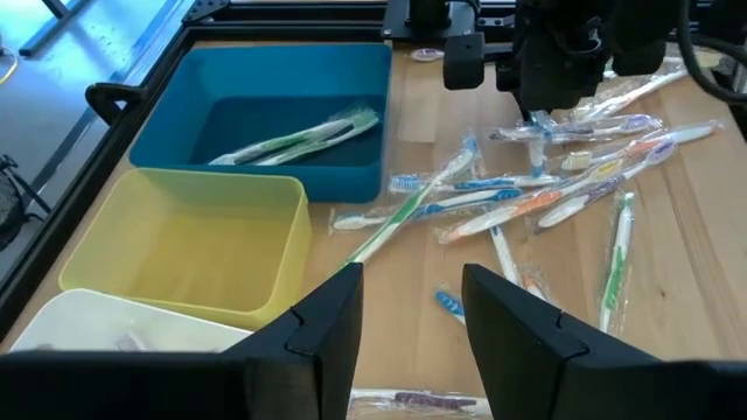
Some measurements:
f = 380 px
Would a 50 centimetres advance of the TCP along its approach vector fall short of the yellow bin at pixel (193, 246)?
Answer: no
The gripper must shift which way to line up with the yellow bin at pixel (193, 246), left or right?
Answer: left
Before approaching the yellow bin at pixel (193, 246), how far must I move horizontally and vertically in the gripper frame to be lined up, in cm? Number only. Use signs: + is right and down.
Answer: (-19.9, 10.7)
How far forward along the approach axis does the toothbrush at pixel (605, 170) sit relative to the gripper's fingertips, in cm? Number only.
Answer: 27.8
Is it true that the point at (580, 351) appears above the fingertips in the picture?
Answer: no
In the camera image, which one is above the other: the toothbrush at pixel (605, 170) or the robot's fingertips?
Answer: the toothbrush at pixel (605, 170)
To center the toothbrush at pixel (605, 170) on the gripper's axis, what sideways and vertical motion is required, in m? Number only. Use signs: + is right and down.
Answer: (0.221, 0.034)
